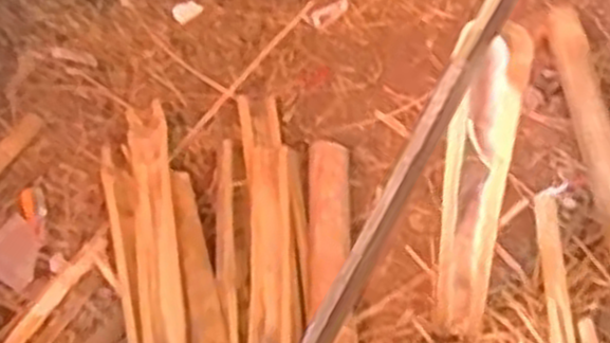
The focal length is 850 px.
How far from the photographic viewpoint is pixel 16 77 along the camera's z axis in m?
0.934

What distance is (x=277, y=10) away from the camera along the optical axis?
3.182ft

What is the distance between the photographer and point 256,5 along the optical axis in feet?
3.186

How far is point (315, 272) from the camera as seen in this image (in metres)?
0.769

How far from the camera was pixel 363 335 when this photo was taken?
2.557ft

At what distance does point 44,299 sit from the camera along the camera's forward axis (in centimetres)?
81.2

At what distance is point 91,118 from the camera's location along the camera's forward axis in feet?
3.016
